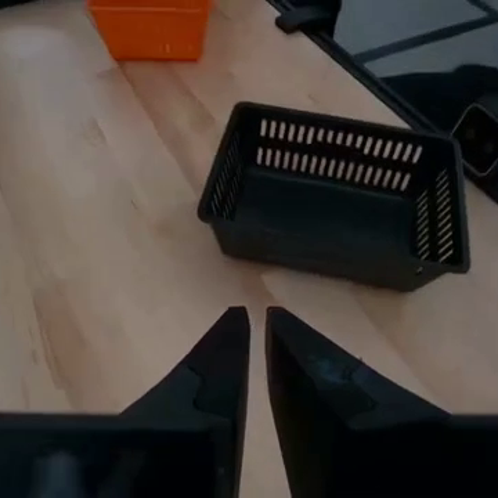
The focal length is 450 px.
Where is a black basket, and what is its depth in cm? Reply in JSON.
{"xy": [339, 194], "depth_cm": 34.5}
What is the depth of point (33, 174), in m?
0.355
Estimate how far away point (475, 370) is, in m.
0.269
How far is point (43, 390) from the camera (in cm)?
25.8
